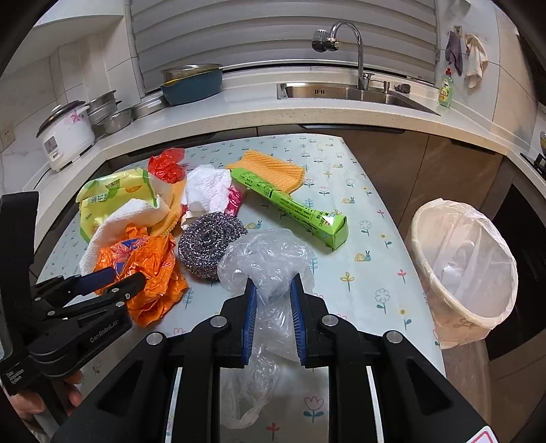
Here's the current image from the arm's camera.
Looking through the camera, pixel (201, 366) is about 53 mm away.
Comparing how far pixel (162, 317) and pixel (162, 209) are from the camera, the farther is pixel (162, 209).
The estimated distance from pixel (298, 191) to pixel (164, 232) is 196 mm.
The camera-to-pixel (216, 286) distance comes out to 208 mm.
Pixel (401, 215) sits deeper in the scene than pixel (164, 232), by 445 mm.
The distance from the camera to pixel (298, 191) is 308 mm.
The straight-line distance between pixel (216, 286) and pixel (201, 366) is 160 mm.
